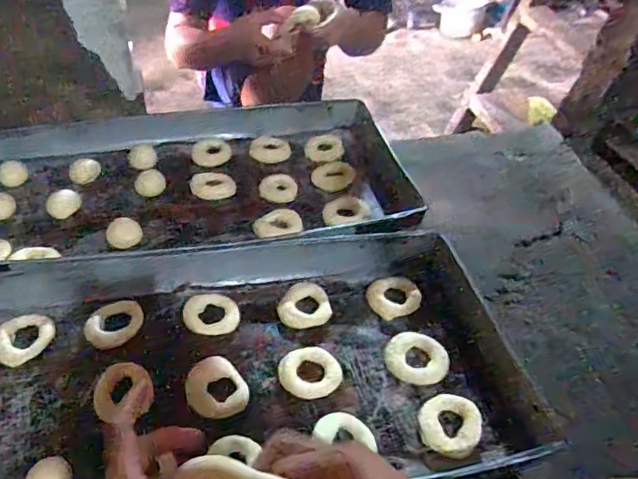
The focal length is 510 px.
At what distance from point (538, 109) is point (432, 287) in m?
2.181

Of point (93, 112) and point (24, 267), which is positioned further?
point (93, 112)

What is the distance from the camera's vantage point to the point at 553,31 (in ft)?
6.523

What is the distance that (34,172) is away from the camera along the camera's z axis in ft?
3.033

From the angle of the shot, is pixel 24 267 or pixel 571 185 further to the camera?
pixel 571 185

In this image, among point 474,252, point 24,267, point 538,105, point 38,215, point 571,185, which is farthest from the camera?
point 538,105

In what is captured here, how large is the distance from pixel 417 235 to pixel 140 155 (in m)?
0.544

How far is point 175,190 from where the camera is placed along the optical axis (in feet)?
3.099

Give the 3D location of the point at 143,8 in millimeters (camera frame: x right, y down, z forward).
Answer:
(-602, -784, 1720)

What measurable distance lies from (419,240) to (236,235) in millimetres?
301

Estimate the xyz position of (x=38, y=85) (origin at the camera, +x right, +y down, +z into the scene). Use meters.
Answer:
(-0.543, -0.300, 0.934)

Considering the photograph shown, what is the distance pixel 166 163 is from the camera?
98.0 cm

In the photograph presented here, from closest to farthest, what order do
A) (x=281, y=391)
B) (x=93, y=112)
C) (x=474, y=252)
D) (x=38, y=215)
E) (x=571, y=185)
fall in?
(x=281, y=391)
(x=38, y=215)
(x=93, y=112)
(x=571, y=185)
(x=474, y=252)

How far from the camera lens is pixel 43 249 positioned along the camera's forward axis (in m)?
0.805

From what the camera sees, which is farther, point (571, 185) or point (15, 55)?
point (571, 185)

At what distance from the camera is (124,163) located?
965 millimetres

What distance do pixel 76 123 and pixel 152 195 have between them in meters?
0.254

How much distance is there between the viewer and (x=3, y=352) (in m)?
0.659

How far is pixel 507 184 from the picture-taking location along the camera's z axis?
155.4 cm

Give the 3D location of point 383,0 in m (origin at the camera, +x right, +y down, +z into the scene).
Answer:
(0.133, -0.535, 1.246)

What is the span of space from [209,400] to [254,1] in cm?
90.0

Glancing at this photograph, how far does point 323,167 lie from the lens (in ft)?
3.430

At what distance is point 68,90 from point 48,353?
0.550 meters
